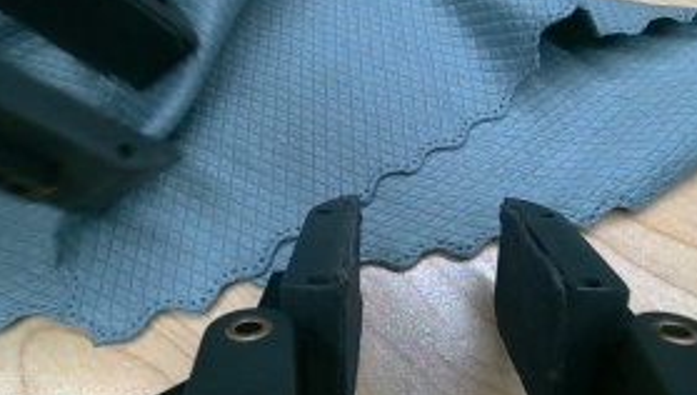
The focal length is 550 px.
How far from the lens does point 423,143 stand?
0.129 m

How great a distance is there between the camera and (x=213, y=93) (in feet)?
0.453

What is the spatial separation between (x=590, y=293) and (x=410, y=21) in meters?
0.108

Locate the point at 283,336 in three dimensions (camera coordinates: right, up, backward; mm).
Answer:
(-8, -17, -65)

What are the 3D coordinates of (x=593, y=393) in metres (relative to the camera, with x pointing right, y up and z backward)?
(0.032, -0.026, -0.067)

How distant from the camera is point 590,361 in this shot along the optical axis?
0.217 feet

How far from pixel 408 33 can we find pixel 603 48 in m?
0.052

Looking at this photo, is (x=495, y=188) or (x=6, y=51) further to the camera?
(x=6, y=51)

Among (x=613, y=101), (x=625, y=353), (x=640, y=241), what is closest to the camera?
(x=625, y=353)

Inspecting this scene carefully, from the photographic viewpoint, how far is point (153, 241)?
116 millimetres

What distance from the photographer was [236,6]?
13.1 centimetres

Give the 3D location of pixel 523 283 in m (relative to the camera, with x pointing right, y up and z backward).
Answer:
(0.026, -0.013, -0.078)

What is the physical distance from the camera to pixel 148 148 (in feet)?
0.362

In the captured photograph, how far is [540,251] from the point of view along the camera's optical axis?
7.4 centimetres

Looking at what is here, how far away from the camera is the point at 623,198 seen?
4.57 inches

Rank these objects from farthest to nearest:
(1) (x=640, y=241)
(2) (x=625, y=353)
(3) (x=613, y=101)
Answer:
(3) (x=613, y=101) → (1) (x=640, y=241) → (2) (x=625, y=353)

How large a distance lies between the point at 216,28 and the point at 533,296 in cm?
9.7

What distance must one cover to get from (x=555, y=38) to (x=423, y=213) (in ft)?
0.216

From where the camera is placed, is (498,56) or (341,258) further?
(498,56)

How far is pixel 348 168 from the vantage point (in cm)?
12.6

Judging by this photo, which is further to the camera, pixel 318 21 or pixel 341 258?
pixel 318 21

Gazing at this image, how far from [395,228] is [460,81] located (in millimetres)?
47

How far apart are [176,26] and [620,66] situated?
11.0cm
